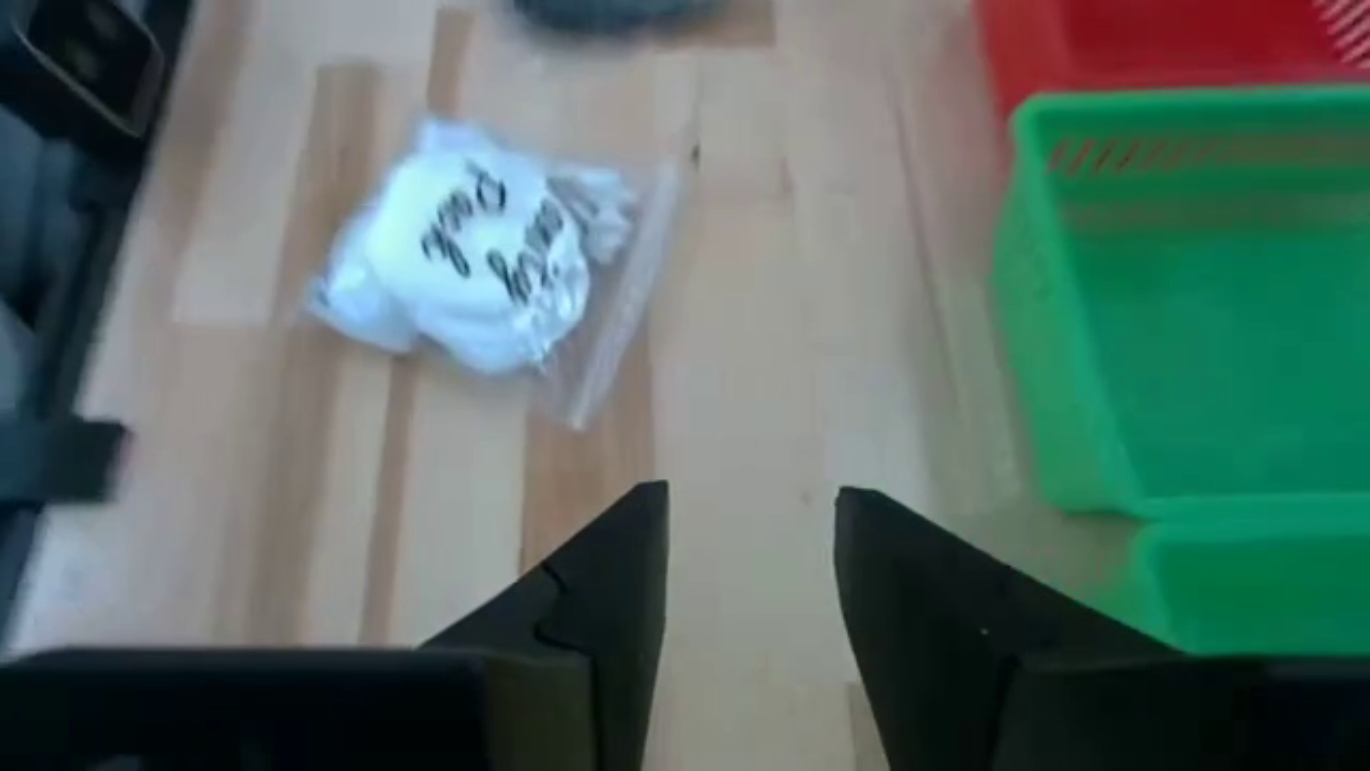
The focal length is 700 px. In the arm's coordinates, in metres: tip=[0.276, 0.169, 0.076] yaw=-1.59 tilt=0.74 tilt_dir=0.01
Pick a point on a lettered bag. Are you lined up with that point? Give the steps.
Lettered bag: pixel (482, 270)
Going straight down, the gripper lands at: (730, 578)
Gap right in the image ≈ -0.073 m
Gap up in the image ≈ 0.084 m
Image right, in the arm's axes = (cos(yaw), sin(yaw)) = (cos(-1.59), sin(-1.59)) = (-0.019, -1.000)
Image up, in the arm's axes = (-sin(yaw), cos(yaw)) = (1.000, -0.019)
Move = gap right × image right + gap up × image up = -0.073 × (-0.019, -1.000) + 0.084 × (1.000, -0.019) = (0.085, 0.071) m
Target = tip + move = (0.276, 0.169) + (0.085, 0.071) = (0.361, 0.240) m
Distance to move = √(0.085² + 0.071²) = 0.111 m
Lined up (within 0.02 m)? 0.111 ≥ 0.02, so no
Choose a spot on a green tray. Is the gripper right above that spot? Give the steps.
Green tray: pixel (1189, 322)
Going straight down, the gripper lands at: (730, 578)
Gap right in the image ≈ 0.148 m
Gap up in the image ≈ 0.080 m
Image right, in the arm's axes = (cos(yaw), sin(yaw)) = (cos(-1.59), sin(-1.59)) = (-0.019, -1.000)
Image up, in the arm's axes = (-sin(yaw), cos(yaw)) = (1.000, -0.019)
Move = gap right × image right + gap up × image up = 0.148 × (-0.019, -1.000) + 0.080 × (1.000, -0.019) = (0.077, -0.150) m
Target = tip + move = (0.276, 0.169) + (0.077, -0.150) = (0.353, 0.019) m
Distance to move = √(0.077² + (-0.150)²) = 0.169 m
Lined up (within 0.02 m)? 0.169 ≥ 0.02, so no
